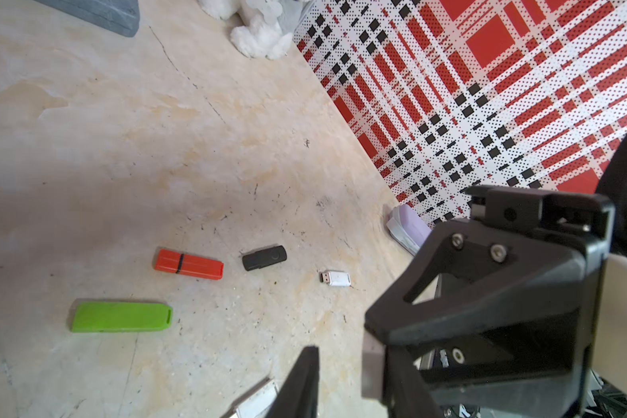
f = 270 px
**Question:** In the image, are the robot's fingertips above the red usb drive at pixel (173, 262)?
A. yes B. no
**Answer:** B

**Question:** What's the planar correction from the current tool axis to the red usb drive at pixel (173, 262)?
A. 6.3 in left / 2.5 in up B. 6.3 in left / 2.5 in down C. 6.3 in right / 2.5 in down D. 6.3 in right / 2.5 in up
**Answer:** B

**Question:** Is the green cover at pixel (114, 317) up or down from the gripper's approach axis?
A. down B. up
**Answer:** A

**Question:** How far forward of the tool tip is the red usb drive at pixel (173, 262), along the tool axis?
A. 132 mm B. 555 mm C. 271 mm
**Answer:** A

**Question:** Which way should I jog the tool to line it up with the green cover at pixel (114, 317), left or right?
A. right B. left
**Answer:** B

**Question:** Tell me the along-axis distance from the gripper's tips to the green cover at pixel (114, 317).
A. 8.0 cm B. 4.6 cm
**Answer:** A

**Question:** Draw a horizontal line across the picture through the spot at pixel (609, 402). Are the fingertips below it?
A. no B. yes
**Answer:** A

